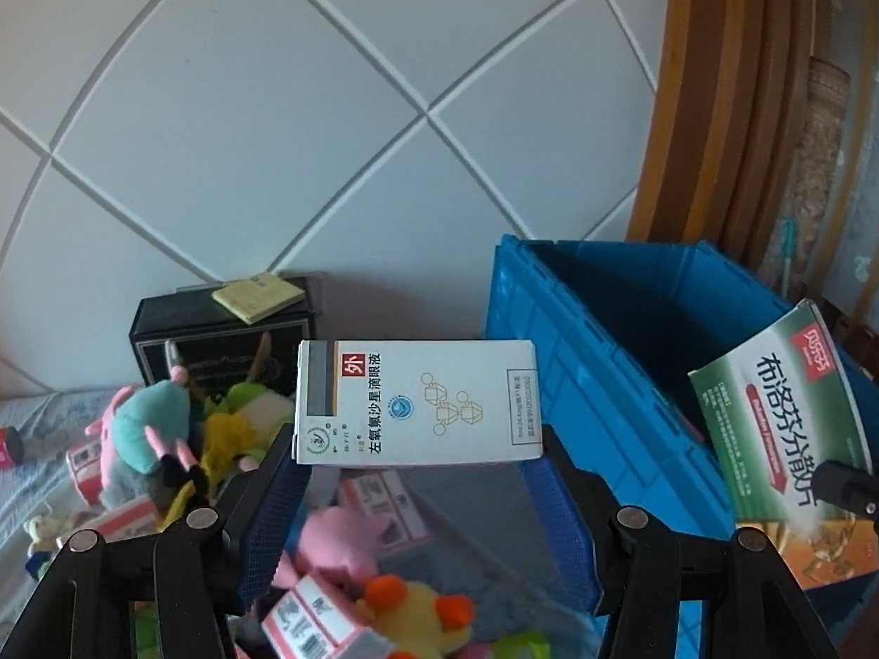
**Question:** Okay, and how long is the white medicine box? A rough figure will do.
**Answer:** 6 cm.

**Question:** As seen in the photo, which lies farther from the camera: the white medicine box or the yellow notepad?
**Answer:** The yellow notepad.

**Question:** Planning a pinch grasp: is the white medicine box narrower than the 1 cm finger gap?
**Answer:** No.

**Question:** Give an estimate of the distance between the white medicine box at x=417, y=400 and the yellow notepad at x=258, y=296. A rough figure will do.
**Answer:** 56 cm.

